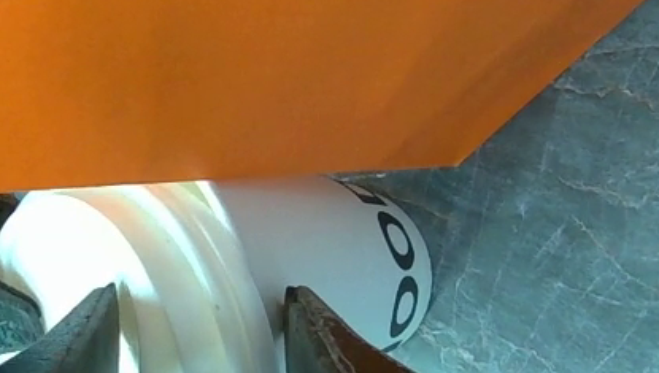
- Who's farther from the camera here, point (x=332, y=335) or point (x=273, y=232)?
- The farther one is point (x=273, y=232).
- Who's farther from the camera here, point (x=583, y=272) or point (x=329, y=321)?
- The farther one is point (x=583, y=272).
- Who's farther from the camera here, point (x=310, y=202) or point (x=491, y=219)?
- The farther one is point (x=491, y=219).
